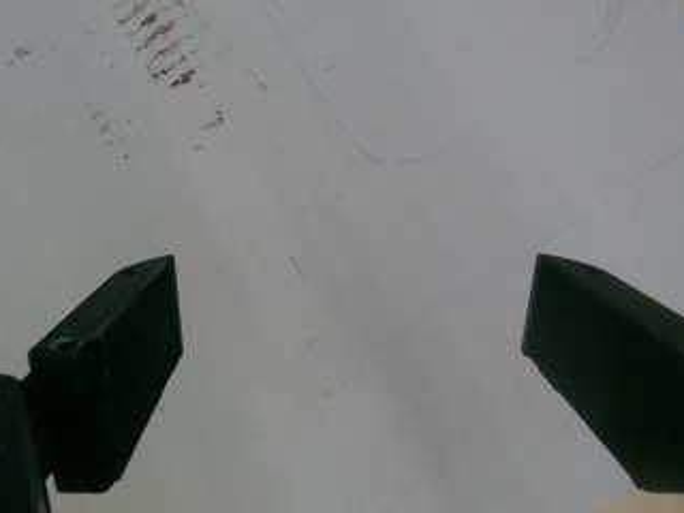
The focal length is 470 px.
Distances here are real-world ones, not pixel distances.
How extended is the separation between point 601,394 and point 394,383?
16.6 centimetres

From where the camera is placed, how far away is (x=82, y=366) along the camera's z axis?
6.3 cm

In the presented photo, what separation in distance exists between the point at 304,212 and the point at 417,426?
0.415ft

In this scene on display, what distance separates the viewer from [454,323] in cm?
24.8

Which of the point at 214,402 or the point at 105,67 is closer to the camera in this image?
the point at 214,402

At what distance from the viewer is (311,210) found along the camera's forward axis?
0.255m

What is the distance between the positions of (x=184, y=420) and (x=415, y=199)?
0.170 meters

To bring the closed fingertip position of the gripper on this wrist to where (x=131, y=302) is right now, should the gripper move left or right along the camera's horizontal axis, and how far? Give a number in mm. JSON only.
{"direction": "left", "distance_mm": 36}

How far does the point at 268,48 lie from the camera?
269 millimetres

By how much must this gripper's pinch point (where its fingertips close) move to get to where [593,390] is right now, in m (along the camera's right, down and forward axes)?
(0.043, 0.017, -0.028)

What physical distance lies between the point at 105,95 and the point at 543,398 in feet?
0.966

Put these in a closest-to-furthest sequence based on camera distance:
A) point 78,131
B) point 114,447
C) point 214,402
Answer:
point 114,447, point 214,402, point 78,131

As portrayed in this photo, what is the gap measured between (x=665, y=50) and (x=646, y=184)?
80 millimetres

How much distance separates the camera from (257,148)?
26.0cm

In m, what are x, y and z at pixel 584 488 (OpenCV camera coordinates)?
(0.119, 0.115, 0.237)

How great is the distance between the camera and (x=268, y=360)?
0.243 m

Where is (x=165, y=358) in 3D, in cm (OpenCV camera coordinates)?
(-3.5, 2.0, 9.0)

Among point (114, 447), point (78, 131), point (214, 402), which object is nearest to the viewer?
point (114, 447)

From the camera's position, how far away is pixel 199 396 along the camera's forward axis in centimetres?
24.0

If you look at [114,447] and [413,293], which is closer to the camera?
[114,447]

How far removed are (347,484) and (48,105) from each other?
0.891ft

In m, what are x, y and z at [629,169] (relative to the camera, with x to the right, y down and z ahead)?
(0.155, -0.047, 0.261)

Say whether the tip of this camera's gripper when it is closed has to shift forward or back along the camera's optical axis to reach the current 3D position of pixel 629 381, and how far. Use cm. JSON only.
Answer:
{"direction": "back", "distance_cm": 3.6}

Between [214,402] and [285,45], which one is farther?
[285,45]

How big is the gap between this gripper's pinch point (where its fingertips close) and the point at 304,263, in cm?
14.0

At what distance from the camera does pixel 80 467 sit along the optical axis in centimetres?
6.7

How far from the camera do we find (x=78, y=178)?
0.839ft
